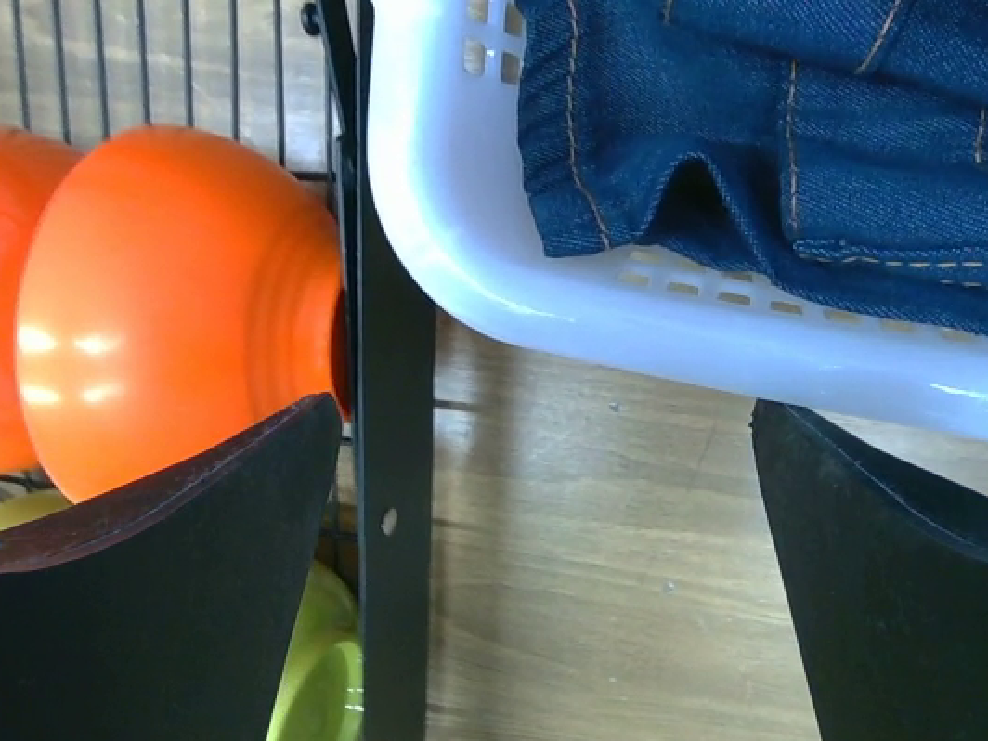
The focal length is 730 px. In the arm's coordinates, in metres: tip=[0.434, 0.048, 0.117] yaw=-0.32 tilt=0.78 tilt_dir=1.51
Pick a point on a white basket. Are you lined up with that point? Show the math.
White basket: at (634, 311)
Where the gripper would land if lowered vertically: (625, 338)
Offset right in the image ≈ 0.020 m
Offset up in the image ≈ 0.022 m
Image right, in the arm's axes = (cos(yaw), sin(yaw)) = (cos(-0.32), sin(-0.32)) = (0.949, -0.315)
Image up, in the arm's axes = (-sin(yaw), cos(yaw)) = (0.315, 0.949)
Move = offset right × image right + offset up × image up = 0.020 × (0.949, -0.315) + 0.022 × (0.315, 0.949) = (0.026, 0.015) m
Goal = tip + move = (0.434, 0.048) + (0.026, 0.015) = (0.460, 0.063) m
Distance to move = √(0.026² + 0.015²) = 0.030 m
Lined up (within 0.02 m)? 0.030 ≥ 0.02, so no
